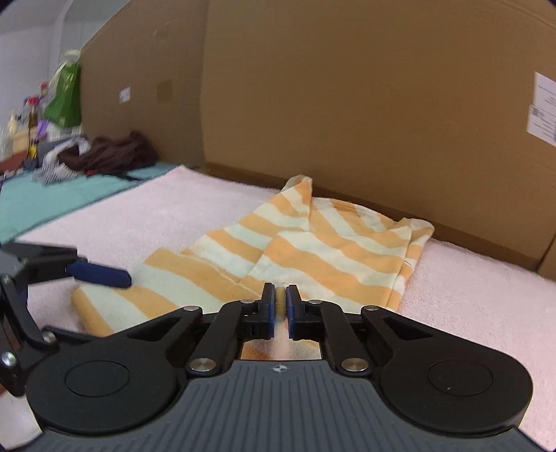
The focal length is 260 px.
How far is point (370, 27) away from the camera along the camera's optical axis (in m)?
0.256

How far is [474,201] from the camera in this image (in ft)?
0.919

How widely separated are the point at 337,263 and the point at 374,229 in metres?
0.108

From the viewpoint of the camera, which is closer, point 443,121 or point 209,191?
point 443,121

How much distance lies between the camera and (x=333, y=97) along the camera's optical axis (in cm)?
33.1

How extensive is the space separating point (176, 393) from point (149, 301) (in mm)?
135

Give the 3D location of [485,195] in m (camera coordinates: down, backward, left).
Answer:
(-0.042, -0.267, -0.277)

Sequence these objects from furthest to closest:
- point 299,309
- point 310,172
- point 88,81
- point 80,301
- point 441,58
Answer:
1. point 88,81
2. point 310,172
3. point 441,58
4. point 80,301
5. point 299,309

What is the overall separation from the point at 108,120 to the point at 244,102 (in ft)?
2.209

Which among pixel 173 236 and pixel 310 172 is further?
pixel 310 172

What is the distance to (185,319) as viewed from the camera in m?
0.081

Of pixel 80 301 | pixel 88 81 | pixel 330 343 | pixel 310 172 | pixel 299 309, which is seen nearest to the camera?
pixel 330 343

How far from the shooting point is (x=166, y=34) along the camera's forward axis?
45.8 centimetres

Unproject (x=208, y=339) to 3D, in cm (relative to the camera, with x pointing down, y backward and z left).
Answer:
(3.3, -6.7, 2.1)

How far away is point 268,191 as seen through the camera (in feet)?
1.382

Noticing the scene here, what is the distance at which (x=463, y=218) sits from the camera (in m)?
0.299

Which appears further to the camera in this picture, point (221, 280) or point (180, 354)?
point (221, 280)

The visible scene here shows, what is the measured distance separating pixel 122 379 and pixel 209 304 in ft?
0.409

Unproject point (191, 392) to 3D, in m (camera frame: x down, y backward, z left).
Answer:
(0.034, -0.043, 0.018)

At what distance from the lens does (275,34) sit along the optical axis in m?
0.327

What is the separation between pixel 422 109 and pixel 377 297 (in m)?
0.246

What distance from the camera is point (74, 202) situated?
38.9 centimetres

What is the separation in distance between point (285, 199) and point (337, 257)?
13.6 cm
